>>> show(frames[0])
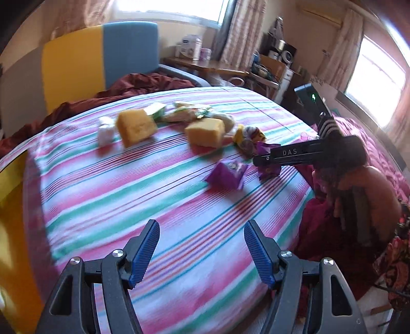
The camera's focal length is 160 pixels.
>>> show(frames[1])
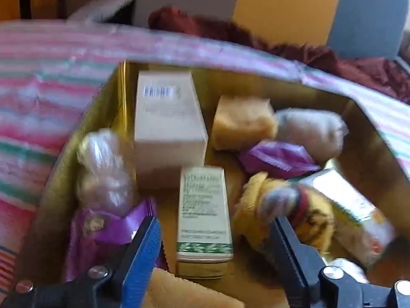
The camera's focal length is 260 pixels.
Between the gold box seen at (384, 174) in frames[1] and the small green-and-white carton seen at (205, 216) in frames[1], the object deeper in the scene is the gold box.
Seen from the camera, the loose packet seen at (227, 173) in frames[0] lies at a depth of 209 mm.
